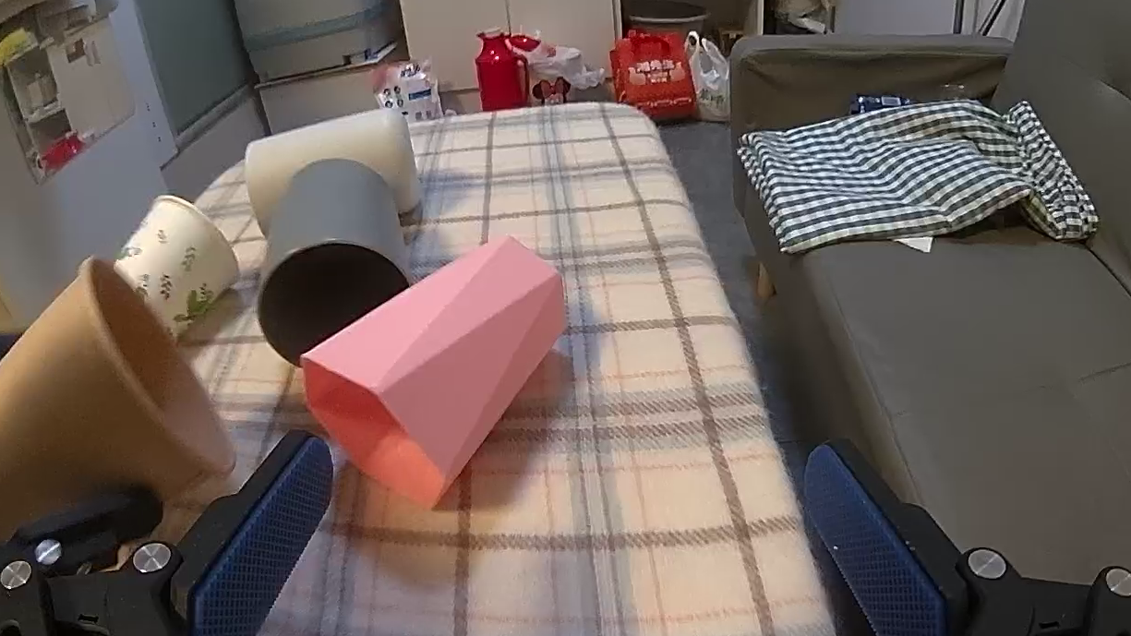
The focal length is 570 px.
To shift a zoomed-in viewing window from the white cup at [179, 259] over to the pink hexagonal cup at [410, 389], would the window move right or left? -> right
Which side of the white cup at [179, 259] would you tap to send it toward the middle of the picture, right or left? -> left
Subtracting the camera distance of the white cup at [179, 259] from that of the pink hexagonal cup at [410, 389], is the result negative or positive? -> negative
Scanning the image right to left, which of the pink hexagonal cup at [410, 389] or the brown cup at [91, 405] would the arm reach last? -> the brown cup
